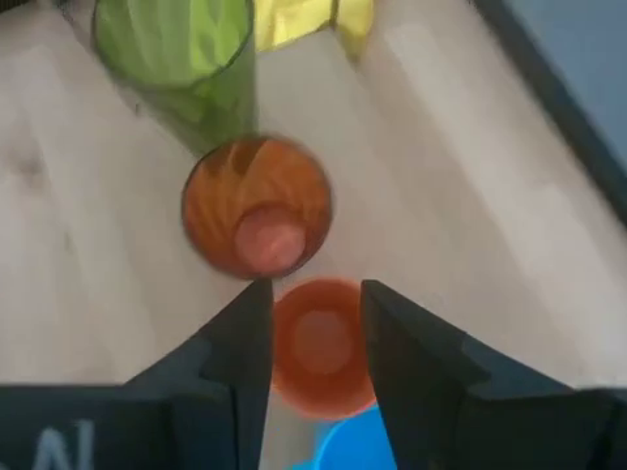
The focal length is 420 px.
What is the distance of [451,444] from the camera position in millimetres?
62

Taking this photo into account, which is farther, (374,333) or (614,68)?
(614,68)

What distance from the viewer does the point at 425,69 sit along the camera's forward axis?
44.0cm

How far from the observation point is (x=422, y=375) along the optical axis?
0.07m

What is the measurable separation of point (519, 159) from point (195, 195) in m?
0.32

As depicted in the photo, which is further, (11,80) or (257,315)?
(11,80)

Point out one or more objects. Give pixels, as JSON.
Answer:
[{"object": "short red cup", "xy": [318, 342]}]

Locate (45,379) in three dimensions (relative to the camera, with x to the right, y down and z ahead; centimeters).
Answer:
(-24.1, 13.0, 36.0)

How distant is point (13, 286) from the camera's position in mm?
380

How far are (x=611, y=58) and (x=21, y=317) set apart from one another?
622 millimetres

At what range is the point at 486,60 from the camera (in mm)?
442

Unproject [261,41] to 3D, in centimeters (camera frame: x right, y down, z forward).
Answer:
(-5.0, -18.8, 40.6)

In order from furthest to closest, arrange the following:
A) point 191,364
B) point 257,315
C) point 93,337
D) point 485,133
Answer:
point 485,133
point 93,337
point 257,315
point 191,364

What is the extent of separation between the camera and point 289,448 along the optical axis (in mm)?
344

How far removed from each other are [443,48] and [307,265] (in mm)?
275

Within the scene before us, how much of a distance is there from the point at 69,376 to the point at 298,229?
0.799ft

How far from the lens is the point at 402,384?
7.9 centimetres

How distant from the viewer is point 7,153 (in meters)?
0.41
